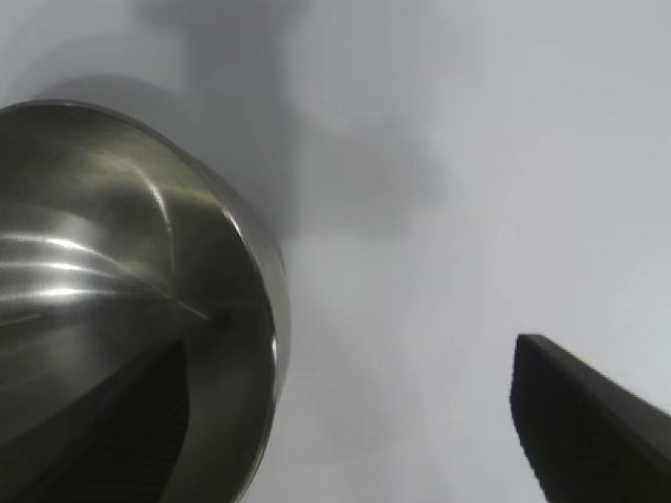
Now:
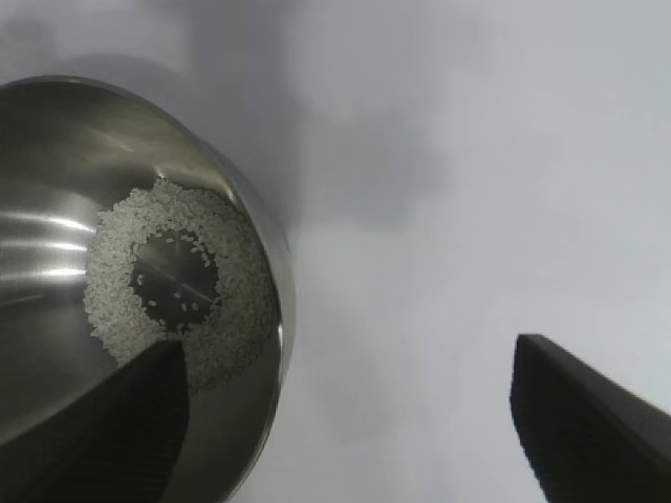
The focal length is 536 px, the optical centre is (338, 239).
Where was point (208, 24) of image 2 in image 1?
[199, 45]
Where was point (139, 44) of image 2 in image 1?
[133, 66]
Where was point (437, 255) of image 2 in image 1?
[431, 266]
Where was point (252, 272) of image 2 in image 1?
[247, 288]
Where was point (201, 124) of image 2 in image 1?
[195, 142]
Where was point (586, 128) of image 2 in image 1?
[573, 137]
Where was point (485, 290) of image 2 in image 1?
[479, 300]
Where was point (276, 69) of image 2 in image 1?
[267, 87]
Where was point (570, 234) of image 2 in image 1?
[561, 242]
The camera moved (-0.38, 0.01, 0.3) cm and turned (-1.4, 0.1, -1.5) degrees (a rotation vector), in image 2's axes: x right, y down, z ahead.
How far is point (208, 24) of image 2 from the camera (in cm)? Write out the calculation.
Same point in image 1: (199, 45)
Lens distortion: small
With the camera's turn undone = (199, 45) rotated by (1.4, -0.1, 1.5) degrees = (202, 26)
Disparity in x = 202 - 208 = -6 px, too small to triangulate
Depth ~ 32.0 cm
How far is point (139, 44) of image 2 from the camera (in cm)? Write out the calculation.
Same point in image 1: (133, 66)
Lens distortion: small
With the camera's turn undone = (133, 66) rotated by (1.4, -0.1, 1.5) degrees = (135, 46)
Disparity in x = 135 - 139 = -4 px, too small to triangulate
Depth ~ 33.0 cm
